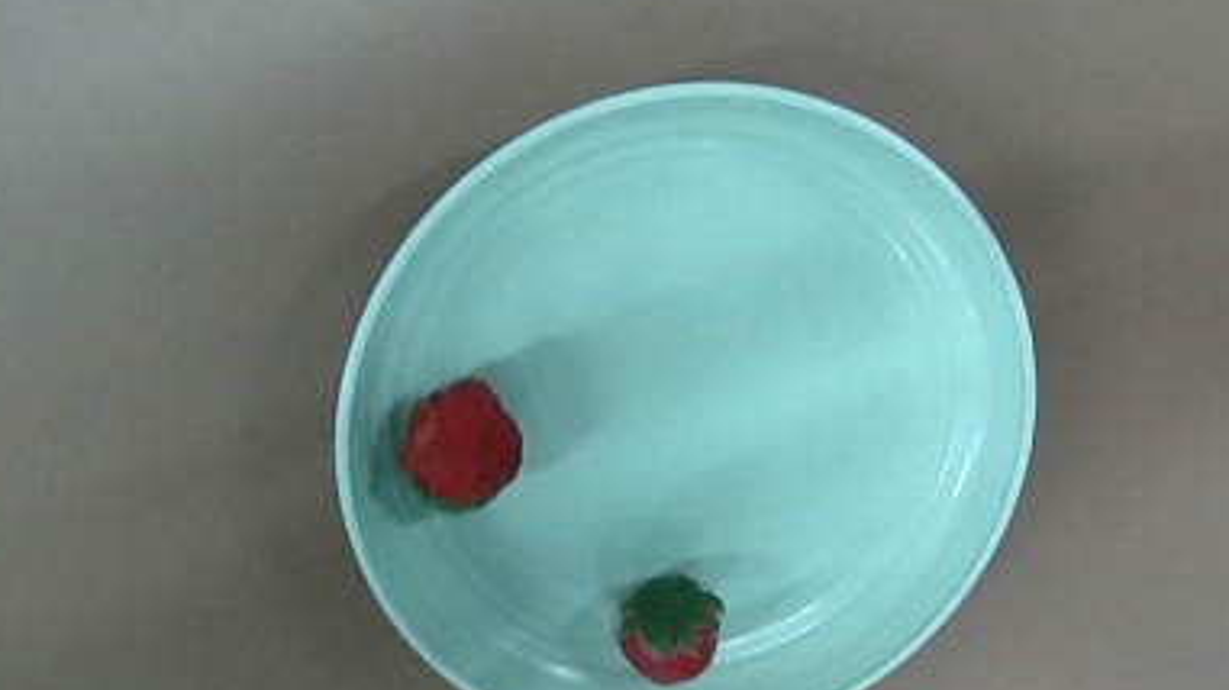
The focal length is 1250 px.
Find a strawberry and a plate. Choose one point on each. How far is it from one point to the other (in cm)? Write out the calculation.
Strawberry: at (459, 449), depth ≈ 32.9 cm
Plate: at (746, 327), depth ≈ 35.9 cm
Offset across the image ≈ 8.4 cm
Depth offset = 35.9 - 32.9 = 3.0 cm
Total distance = √(offset across the image² + depth offset²) = √(8.4² + 3.0²) = 8.9 cm
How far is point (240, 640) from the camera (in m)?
0.365
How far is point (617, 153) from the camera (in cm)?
32.6
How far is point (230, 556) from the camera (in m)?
0.355
